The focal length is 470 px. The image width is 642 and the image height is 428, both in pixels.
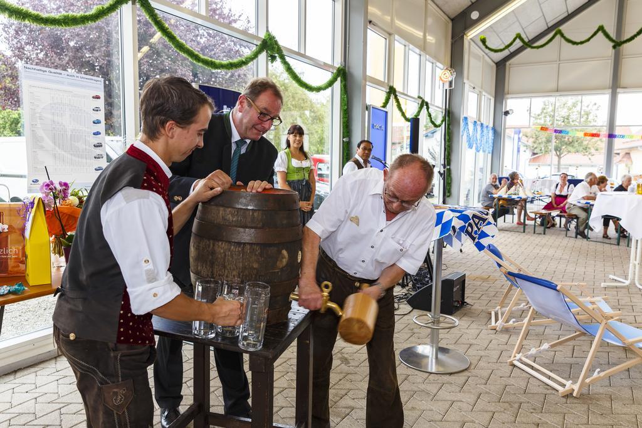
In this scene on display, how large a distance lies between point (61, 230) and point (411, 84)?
8914 mm

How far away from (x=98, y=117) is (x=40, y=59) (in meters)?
0.52

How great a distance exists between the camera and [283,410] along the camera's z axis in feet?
8.74

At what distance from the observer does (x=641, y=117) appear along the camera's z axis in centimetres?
1364

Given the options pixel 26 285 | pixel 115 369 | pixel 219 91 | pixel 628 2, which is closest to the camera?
pixel 115 369

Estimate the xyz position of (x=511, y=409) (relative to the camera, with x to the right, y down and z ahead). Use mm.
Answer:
(1124, 1152, 2758)

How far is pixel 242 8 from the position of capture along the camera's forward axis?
5.38 metres

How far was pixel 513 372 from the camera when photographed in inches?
128

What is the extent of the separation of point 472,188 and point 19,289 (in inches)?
551

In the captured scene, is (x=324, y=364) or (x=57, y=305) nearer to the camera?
(x=57, y=305)

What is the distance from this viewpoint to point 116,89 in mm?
3844

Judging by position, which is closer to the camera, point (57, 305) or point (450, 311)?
point (57, 305)

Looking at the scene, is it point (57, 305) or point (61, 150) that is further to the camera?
point (61, 150)

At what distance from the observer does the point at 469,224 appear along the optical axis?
3.37 meters

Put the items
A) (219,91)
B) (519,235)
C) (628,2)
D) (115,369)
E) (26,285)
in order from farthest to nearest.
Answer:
(628,2)
(519,235)
(219,91)
(26,285)
(115,369)

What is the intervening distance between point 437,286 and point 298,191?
2262 millimetres

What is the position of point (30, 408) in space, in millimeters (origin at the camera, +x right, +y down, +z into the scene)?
(-1628, 1092, 2623)

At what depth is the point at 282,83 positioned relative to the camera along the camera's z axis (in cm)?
617

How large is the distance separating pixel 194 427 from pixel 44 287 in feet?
3.06

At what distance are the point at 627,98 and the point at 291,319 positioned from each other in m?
15.6

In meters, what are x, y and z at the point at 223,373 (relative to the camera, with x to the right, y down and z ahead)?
(-0.47, 0.78, 2.28)

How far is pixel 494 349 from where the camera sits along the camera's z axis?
3658 mm

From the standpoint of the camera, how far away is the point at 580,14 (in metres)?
14.1
